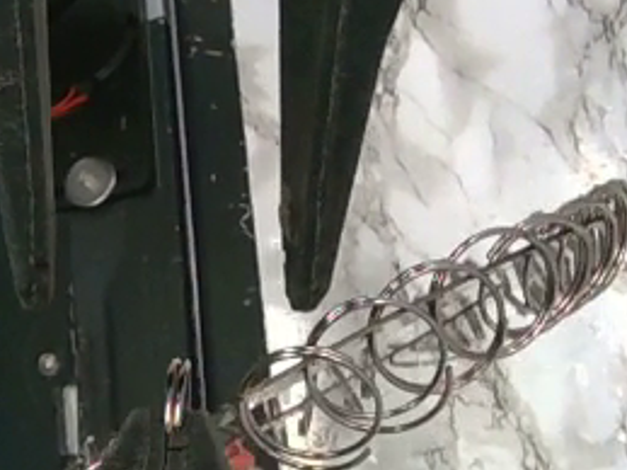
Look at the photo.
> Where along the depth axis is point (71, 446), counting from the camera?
45.3 cm
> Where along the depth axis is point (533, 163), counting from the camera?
45.5 cm
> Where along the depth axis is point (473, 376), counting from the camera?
41.3 cm
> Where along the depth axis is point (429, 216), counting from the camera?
45.8 cm
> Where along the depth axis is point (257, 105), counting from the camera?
50.9 cm
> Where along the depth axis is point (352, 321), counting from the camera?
44.3 cm
